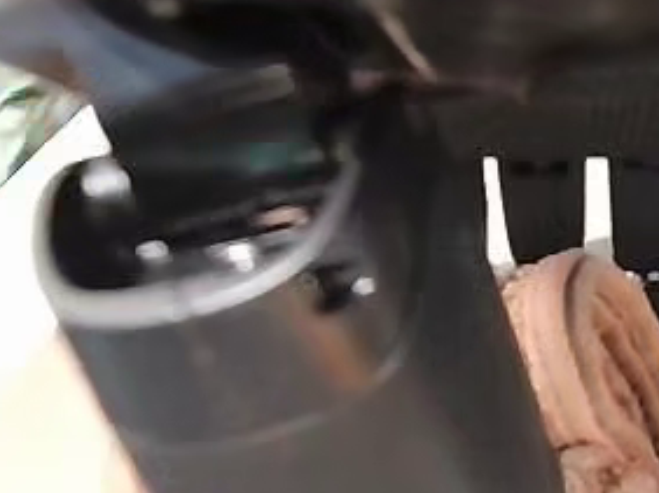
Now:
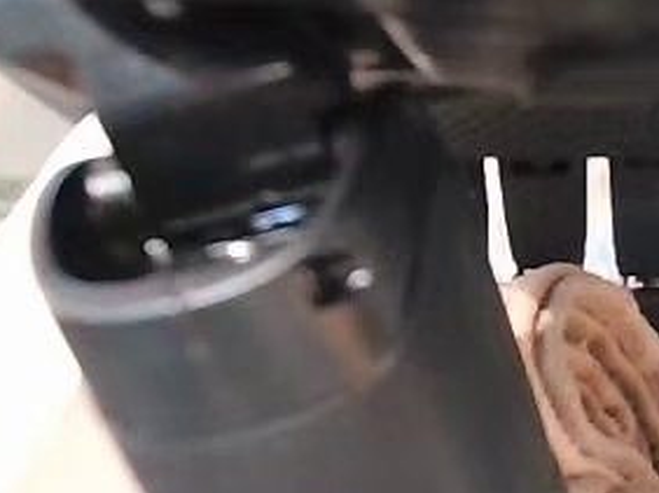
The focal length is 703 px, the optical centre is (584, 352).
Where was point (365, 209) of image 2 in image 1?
on the gripper
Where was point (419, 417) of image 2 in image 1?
on the gripper
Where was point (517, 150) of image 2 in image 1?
on the gripper
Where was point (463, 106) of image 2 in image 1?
on the gripper
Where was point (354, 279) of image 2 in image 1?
on the gripper
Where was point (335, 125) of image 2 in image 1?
on the gripper
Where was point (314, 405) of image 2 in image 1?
on the gripper
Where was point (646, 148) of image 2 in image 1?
on the gripper
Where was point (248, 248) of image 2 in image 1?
on the gripper
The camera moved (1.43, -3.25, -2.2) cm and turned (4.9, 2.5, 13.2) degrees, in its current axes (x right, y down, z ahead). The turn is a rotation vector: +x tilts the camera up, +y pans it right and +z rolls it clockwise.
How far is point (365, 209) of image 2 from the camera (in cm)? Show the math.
Match in image 1: it moves with the camera, so can't triangulate
Depth ≈ 5.9 cm
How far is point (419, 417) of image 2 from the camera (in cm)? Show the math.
Match in image 1: it moves with the camera, so can't triangulate
Depth ≈ 6.8 cm
